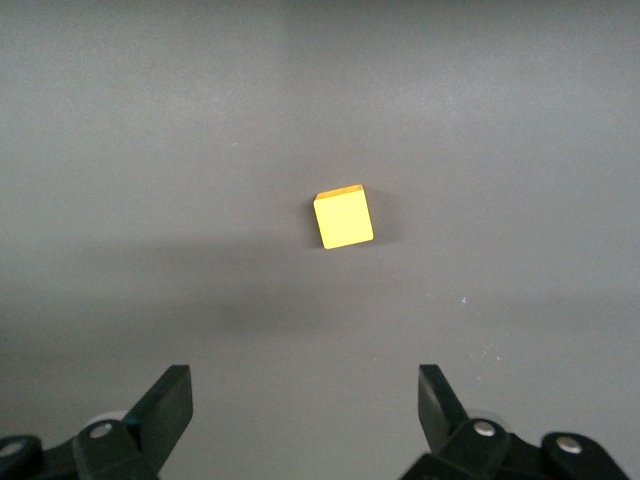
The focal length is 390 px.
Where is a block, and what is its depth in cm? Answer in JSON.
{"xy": [341, 209], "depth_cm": 37.1}
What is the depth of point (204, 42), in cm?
38.9
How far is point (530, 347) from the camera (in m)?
0.45
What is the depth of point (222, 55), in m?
0.39
